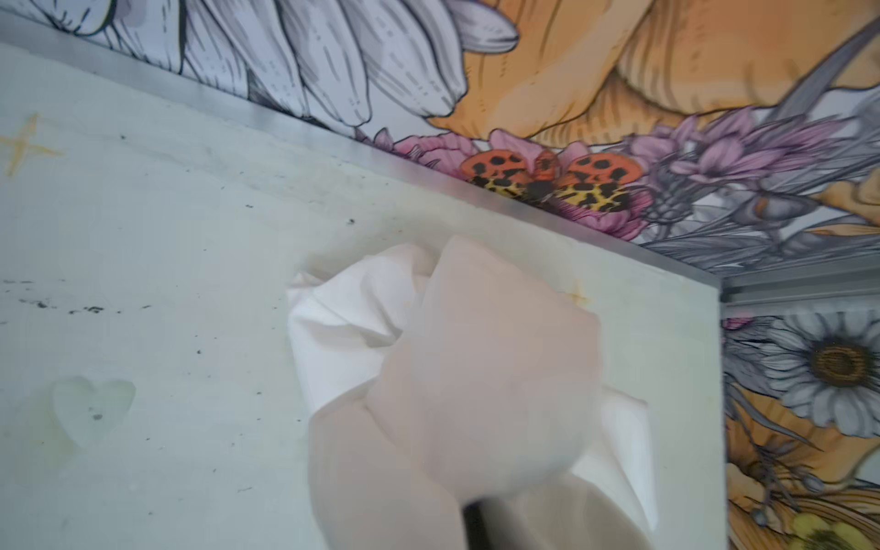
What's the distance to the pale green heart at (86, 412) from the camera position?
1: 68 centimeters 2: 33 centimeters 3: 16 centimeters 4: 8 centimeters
3: 16 centimeters
